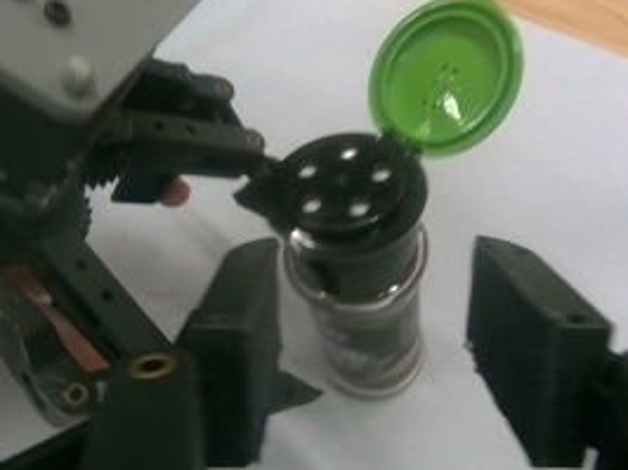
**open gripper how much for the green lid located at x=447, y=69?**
1.6 in

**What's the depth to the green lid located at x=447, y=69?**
5.3 in

